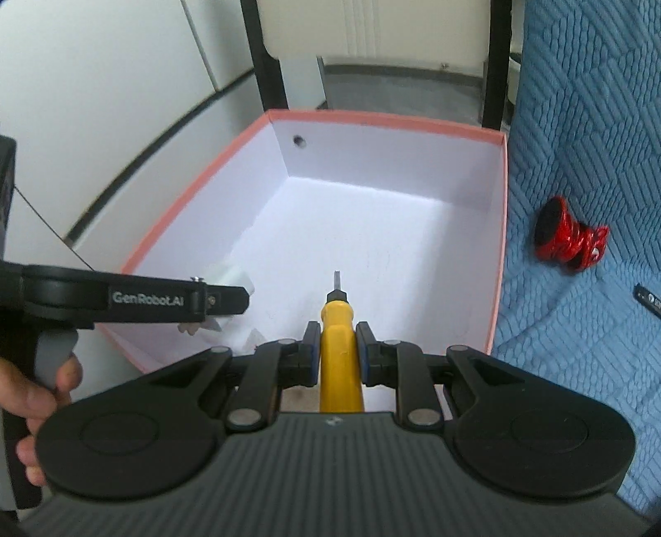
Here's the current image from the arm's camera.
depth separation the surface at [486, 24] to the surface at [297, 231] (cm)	17.9
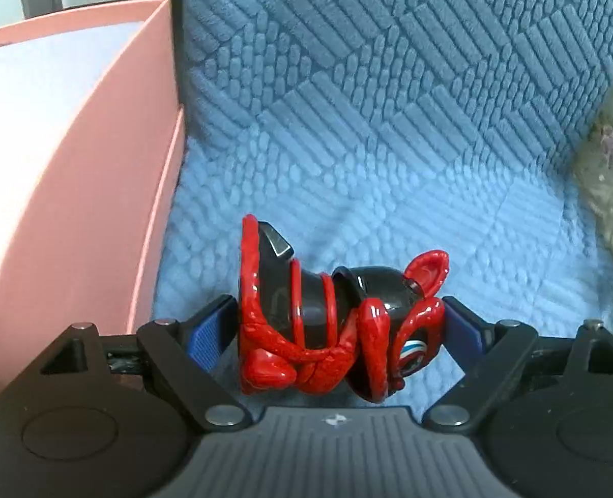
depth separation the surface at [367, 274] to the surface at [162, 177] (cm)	7.8
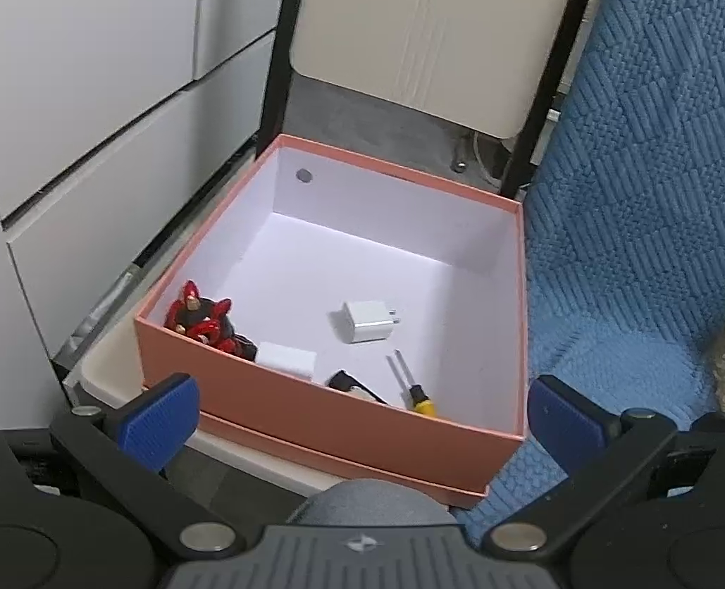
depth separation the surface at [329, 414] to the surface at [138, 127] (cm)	20.4
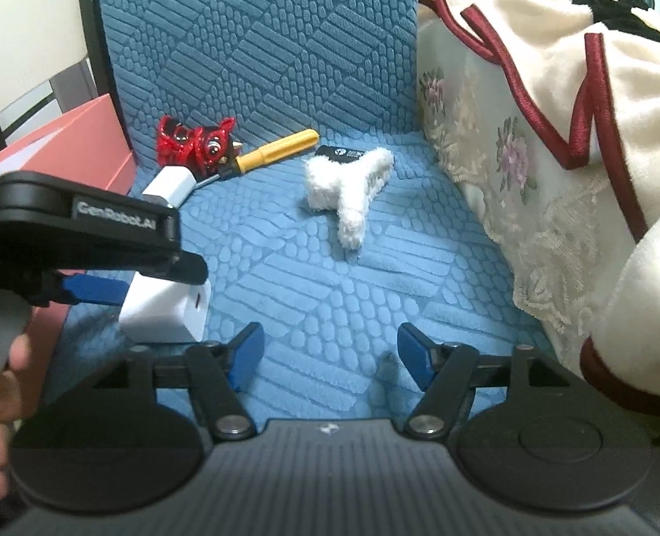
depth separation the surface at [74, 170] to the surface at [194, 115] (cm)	9.2
